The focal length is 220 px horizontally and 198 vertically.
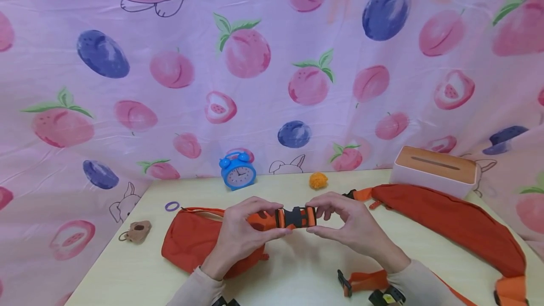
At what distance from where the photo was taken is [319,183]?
66.3 centimetres

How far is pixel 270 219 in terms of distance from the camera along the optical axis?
434 millimetres

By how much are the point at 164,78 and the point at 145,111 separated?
0.11 m

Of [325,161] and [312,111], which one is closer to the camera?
[312,111]

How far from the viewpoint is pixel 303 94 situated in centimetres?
57.6

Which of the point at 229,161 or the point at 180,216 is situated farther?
the point at 229,161

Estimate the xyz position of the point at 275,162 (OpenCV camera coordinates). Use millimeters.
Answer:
(13, 34, 729)

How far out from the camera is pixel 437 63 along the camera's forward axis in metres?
0.52

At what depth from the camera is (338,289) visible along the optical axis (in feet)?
1.46

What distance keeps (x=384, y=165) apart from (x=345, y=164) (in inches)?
5.22

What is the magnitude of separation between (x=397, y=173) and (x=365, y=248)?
354mm

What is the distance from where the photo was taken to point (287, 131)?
64.7cm

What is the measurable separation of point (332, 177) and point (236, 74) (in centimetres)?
47.1

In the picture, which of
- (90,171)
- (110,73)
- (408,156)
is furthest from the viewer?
(408,156)

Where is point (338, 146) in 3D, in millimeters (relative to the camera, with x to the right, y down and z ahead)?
(199, -23, 659)

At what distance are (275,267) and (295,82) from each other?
490 mm

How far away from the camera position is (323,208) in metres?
0.44

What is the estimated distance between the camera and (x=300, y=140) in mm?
670

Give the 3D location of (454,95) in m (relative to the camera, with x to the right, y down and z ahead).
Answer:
(0.413, -0.145, 0.497)

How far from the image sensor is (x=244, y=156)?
0.69 metres

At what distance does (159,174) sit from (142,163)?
0.261ft

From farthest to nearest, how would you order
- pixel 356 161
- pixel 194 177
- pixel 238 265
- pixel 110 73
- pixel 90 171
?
pixel 194 177
pixel 356 161
pixel 90 171
pixel 110 73
pixel 238 265
